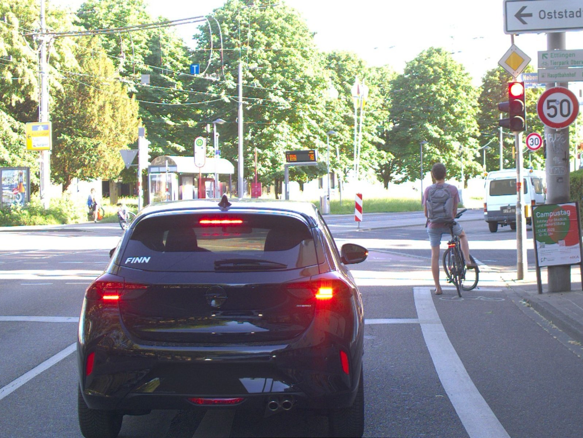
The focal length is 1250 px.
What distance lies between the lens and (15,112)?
60.3 meters

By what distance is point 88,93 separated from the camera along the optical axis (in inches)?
2517

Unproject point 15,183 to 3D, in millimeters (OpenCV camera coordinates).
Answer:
(-12462, -1583, 56391)

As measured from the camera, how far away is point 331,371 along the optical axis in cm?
699

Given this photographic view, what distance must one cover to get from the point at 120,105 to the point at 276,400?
56.8m

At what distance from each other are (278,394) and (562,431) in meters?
2.12

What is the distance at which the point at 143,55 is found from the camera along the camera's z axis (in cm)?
7359

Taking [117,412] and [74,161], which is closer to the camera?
[117,412]

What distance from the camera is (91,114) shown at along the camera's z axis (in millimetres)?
64198

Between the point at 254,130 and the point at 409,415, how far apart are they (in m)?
68.1

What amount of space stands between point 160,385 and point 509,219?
38.5m

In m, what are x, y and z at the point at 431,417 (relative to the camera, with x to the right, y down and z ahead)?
(0.94, 1.33, 8.43)

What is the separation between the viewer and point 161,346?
7045 mm

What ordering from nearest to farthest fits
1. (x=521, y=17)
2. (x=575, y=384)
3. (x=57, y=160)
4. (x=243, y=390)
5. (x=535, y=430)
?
(x=243, y=390), (x=535, y=430), (x=575, y=384), (x=521, y=17), (x=57, y=160)

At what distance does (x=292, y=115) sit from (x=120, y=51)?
11.1m

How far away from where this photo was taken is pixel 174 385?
22.1 feet

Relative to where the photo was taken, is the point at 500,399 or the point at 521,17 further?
the point at 521,17

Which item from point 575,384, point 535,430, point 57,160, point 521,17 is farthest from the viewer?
point 57,160

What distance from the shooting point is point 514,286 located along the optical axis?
1977 centimetres

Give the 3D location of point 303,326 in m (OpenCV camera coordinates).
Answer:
(0.07, 0.59, 6.97)

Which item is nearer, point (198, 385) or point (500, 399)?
point (198, 385)

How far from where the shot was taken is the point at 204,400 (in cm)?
688

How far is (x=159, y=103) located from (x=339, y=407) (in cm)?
6983
